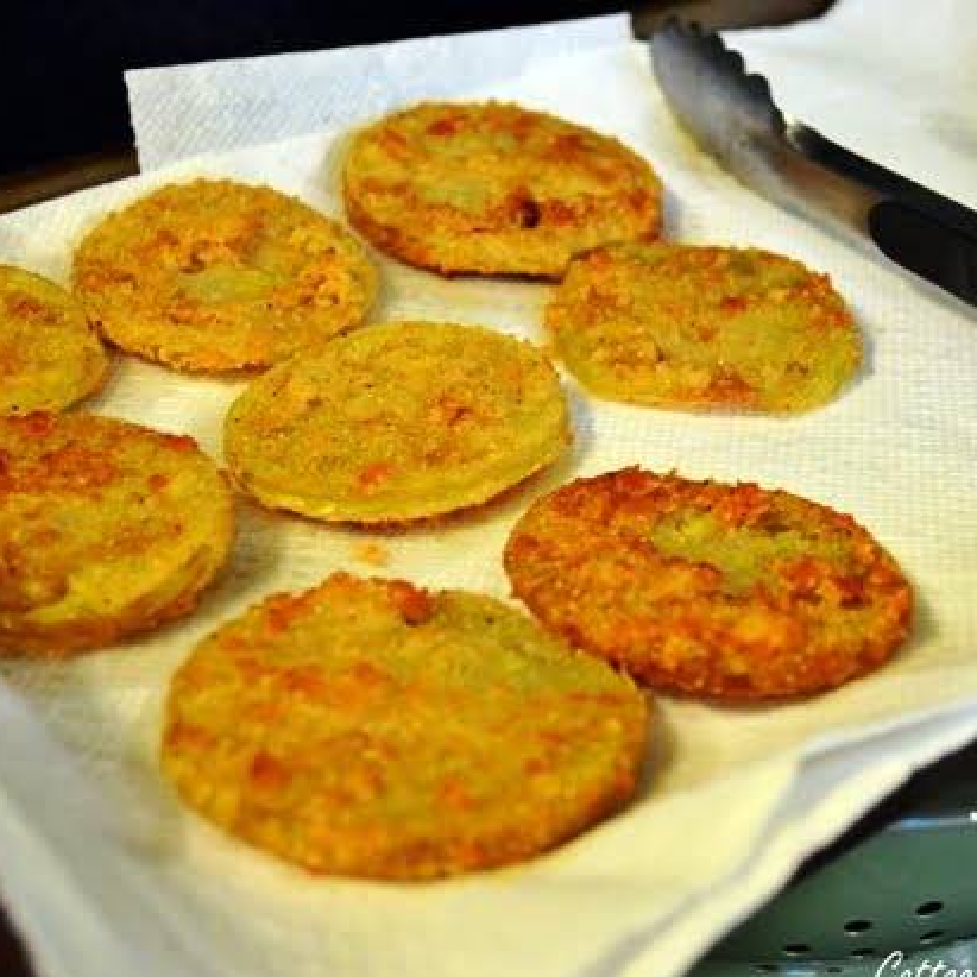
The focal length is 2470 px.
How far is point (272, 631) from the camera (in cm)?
40.0
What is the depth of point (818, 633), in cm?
40.4
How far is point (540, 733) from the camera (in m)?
0.381
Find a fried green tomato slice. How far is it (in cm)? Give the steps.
Location: (400, 730)
Edge pixels: (167, 716), (643, 745)
Span in the image = sqrt((643 - 167)**2 + (745 - 716)**2) = 477 px
Actual span ~ 7.3 cm
Distance from the camera = focal length * actual span / span in the image = 2470 * 7.3 / 477 = 37.8 cm
